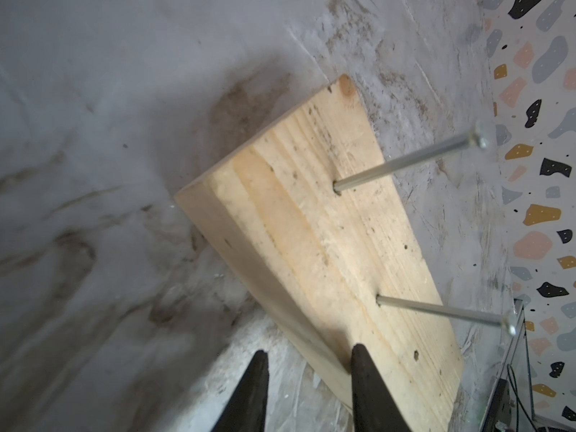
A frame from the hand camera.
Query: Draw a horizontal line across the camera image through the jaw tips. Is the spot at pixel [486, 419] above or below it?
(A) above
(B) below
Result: B
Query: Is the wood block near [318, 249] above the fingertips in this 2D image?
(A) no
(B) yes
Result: B
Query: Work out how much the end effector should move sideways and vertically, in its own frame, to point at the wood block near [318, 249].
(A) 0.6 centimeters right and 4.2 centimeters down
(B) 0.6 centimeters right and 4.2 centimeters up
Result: B
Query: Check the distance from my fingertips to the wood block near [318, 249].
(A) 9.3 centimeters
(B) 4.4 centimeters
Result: B
